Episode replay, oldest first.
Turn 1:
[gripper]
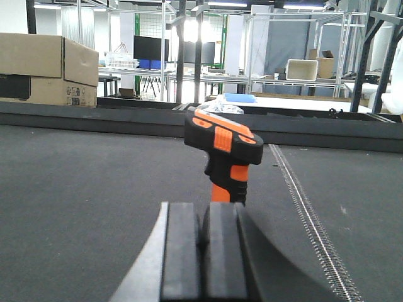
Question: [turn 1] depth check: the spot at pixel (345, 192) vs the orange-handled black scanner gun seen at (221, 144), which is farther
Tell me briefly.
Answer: The spot at pixel (345, 192), I'd say.

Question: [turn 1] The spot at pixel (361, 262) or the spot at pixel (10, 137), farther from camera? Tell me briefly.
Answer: Farther: the spot at pixel (10, 137)

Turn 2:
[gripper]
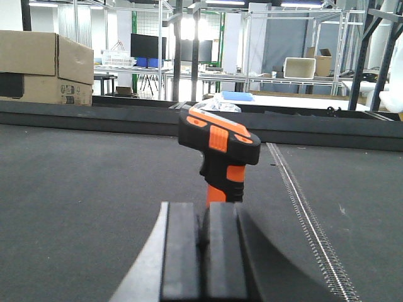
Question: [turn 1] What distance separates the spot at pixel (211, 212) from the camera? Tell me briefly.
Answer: Looks like 4.2 inches.

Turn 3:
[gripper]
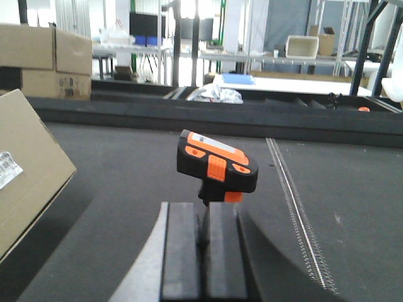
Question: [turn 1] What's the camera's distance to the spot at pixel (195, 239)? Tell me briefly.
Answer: Somewhere near 3.7 inches.

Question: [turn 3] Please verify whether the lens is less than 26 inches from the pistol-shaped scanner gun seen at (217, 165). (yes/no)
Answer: Yes

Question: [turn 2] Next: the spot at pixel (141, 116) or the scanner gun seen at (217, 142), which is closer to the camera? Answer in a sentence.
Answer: The scanner gun seen at (217, 142) is nearer.

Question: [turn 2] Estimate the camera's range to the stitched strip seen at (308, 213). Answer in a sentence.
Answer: The camera is 20.6 inches from the stitched strip seen at (308, 213).

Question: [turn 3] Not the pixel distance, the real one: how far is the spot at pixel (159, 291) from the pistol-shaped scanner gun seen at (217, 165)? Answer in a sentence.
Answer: That's roughly 10.7 inches.

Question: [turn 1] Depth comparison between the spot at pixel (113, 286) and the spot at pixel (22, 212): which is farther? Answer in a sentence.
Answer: The spot at pixel (22, 212), it's more distant.

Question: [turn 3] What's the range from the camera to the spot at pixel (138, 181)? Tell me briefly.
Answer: Somewhere near 25.6 inches.

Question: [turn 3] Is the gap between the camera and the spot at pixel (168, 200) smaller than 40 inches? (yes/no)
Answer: Yes

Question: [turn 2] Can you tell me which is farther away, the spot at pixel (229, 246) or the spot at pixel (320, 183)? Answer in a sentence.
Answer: The spot at pixel (320, 183), it's more distant.

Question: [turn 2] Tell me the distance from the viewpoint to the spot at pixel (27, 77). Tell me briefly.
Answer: 39.5 inches or so.

